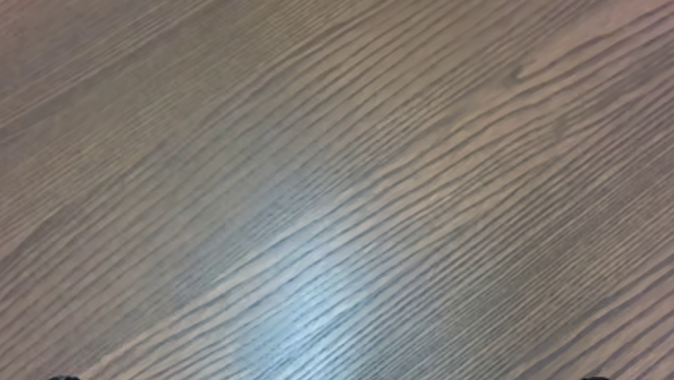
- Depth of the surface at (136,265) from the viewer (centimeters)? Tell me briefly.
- Close to 36.9 cm.
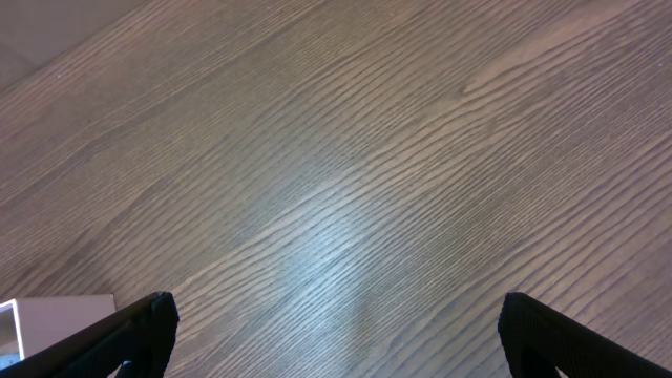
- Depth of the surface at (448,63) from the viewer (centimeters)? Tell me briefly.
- Close to 39.4 cm.
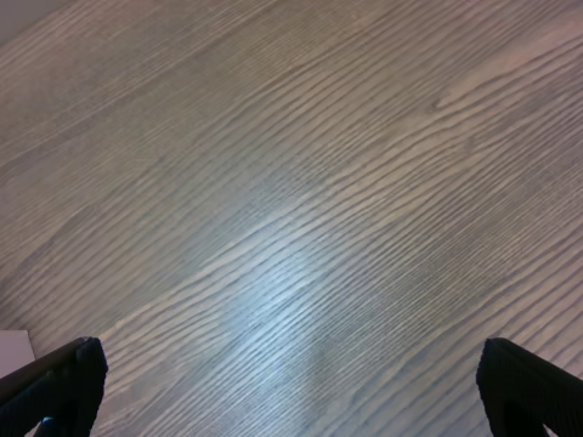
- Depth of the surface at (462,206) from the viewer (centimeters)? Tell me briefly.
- Close to 35.5 cm.
